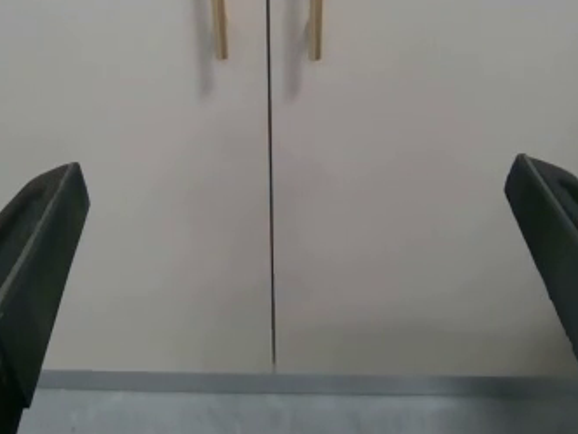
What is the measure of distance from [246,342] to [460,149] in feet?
1.234

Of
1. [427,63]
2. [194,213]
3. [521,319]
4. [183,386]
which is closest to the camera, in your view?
[427,63]

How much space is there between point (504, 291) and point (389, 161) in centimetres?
25.1

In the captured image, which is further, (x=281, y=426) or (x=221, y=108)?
(x=281, y=426)

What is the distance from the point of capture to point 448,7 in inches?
19.26

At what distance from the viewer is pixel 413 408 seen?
0.892 meters

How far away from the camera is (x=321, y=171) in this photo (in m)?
0.590

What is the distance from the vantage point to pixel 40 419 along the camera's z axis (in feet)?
2.836

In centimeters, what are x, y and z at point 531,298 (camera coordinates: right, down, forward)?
(29.8, 10.1, 71.5)

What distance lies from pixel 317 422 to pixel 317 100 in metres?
0.540

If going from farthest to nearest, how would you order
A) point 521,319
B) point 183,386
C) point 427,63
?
1. point 183,386
2. point 521,319
3. point 427,63

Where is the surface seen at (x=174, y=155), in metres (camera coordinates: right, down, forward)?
(-0.117, -0.062, 0.572)

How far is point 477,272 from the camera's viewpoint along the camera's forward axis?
0.686 meters

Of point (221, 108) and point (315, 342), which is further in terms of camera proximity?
point (315, 342)

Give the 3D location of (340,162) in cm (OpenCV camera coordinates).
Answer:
(5.1, -5.5, 58.3)

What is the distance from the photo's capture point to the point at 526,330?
754mm

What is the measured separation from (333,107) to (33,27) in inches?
11.07

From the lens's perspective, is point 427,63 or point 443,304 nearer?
point 427,63

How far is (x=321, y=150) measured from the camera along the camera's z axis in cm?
57.3

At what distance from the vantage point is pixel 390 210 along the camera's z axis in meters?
0.624

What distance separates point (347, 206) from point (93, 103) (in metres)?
0.282

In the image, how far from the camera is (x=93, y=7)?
1.561 feet

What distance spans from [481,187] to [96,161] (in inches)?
15.86
